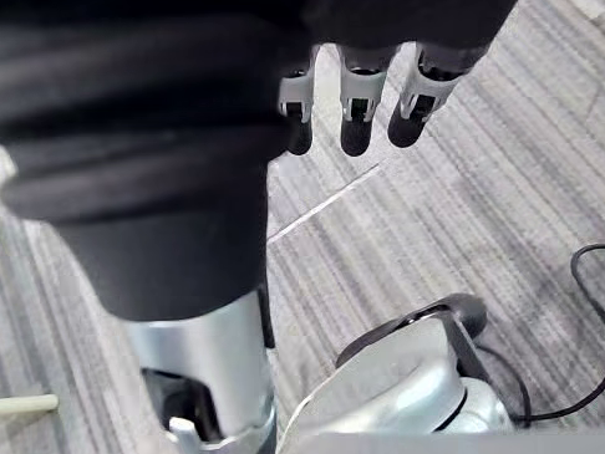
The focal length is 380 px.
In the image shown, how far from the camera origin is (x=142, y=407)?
0.503m

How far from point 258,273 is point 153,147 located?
2.8 cm

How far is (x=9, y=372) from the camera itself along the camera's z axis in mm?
582

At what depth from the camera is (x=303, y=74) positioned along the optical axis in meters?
0.125

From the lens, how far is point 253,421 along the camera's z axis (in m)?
0.073

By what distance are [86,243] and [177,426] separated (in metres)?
0.041

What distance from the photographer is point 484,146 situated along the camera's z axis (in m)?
0.487

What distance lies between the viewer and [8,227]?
0.673 metres

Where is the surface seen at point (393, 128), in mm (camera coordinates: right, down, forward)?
(44, -47, 181)

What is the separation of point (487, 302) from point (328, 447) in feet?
1.221

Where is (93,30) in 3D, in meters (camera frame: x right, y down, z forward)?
(-0.022, -0.020, 0.041)

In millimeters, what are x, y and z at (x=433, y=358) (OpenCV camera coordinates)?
(90, 91, 251)

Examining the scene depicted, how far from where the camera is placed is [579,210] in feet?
1.418

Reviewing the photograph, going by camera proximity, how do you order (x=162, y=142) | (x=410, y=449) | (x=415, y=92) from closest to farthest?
1. (x=162, y=142)
2. (x=410, y=449)
3. (x=415, y=92)

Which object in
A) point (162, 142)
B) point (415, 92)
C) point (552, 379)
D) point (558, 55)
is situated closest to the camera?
point (162, 142)

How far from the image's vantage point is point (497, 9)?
81 millimetres

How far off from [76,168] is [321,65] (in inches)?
23.65

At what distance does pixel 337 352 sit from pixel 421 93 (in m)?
0.374

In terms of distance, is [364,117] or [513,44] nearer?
[364,117]

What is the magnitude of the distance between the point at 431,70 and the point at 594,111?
459mm

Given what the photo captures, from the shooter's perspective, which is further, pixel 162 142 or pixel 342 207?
pixel 342 207

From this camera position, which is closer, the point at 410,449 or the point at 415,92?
the point at 410,449

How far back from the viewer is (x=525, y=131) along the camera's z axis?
47.6 cm
